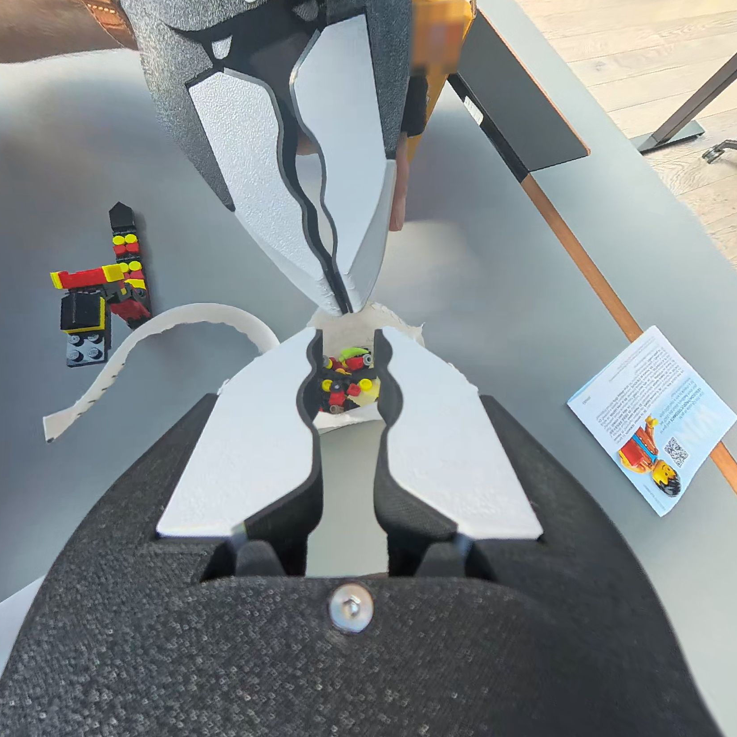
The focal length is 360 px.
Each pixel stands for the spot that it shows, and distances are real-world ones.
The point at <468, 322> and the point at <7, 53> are 34.0cm apart.
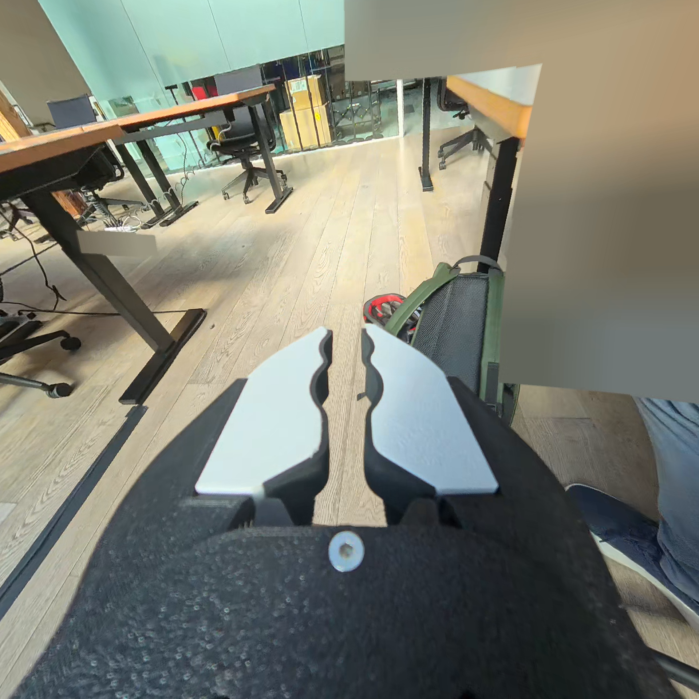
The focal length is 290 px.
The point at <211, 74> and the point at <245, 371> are 428.5cm apart.
